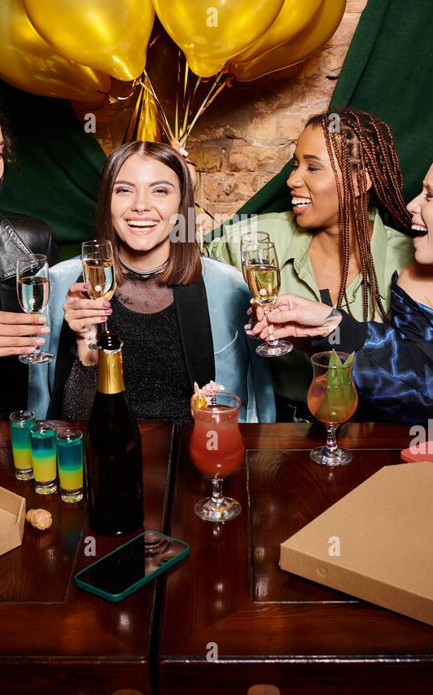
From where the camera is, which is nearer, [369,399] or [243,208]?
[369,399]

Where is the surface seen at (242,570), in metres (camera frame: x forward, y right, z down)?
(1.30, 0.04, 0.33)

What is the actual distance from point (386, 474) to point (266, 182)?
1.75 meters

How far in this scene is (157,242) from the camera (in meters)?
2.20

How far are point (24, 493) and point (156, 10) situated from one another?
1339 mm

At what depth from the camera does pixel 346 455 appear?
5.36ft

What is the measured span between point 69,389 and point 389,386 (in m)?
0.81

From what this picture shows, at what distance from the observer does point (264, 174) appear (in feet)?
10.0

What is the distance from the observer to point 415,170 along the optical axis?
289cm

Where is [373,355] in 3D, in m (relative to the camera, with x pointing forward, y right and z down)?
(1.95, 0.36, 0.02)

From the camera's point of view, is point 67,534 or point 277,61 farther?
point 277,61

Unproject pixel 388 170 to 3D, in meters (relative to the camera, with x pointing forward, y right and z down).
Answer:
(2.58, 0.53, -0.54)

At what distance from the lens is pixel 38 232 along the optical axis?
251 cm

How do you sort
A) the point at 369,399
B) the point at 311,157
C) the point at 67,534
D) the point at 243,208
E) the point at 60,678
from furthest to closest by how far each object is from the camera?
the point at 243,208, the point at 311,157, the point at 369,399, the point at 67,534, the point at 60,678

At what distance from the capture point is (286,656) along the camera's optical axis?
1.14 metres

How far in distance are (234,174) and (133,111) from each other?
0.45m

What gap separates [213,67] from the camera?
2278 millimetres

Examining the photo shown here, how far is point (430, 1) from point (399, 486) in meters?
1.91

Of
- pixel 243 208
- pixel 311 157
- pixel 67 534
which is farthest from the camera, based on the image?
pixel 243 208

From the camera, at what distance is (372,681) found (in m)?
1.14

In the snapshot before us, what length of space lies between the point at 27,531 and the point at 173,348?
0.91 m

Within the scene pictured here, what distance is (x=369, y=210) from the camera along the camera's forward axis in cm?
263

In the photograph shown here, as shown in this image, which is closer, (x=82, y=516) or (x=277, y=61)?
(x=82, y=516)
